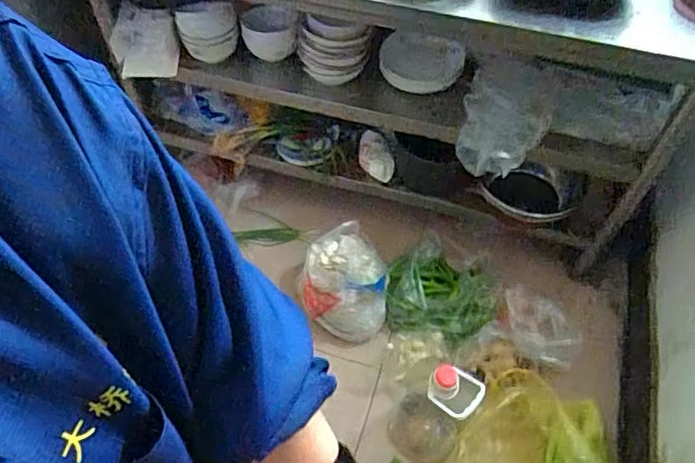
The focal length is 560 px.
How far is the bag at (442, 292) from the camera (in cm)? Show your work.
Edge pixels: (386, 292), (499, 292)
Actual size ≈ 30.6 cm
Apparent size = 499 - 386 = 113 px
Depth = focal length * actual size / apparent size = 560 * 30.6 / 113 = 151.6 cm
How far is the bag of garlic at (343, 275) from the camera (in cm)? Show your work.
Edge pixels: (351, 221), (350, 344)
Actual size ≈ 32.8 cm
Apparent size = sqrt((351 - 350)^2 + (344 - 221)^2) = 123 px
Depth = focal length * actual size / apparent size = 560 * 32.8 / 123 = 149.3 cm
